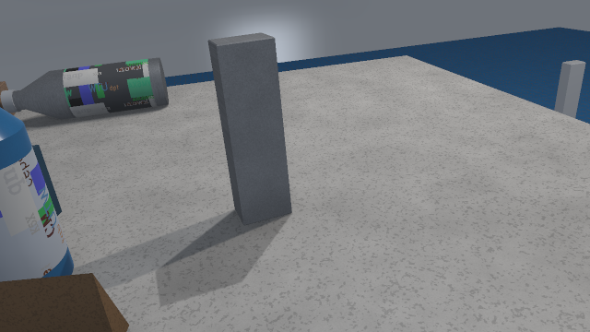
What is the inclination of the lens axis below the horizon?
24 deg
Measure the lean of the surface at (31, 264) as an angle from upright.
0 deg
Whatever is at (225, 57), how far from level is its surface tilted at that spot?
90 deg
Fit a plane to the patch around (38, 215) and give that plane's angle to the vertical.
0 deg
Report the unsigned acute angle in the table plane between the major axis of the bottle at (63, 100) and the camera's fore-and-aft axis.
79 deg
